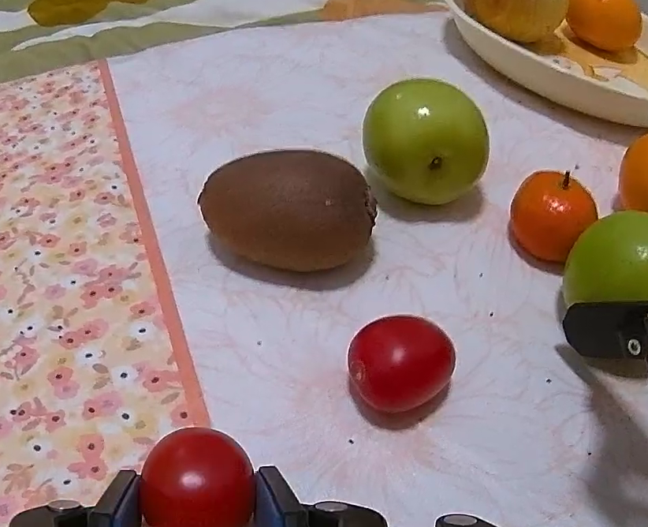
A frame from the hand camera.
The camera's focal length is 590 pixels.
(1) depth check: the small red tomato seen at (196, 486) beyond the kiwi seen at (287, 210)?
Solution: No
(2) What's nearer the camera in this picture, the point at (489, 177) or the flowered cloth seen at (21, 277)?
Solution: The flowered cloth seen at (21, 277) is closest.
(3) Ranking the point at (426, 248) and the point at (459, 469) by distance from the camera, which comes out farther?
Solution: The point at (426, 248), I'd say.
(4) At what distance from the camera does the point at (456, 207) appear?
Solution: Estimated at 260mm.
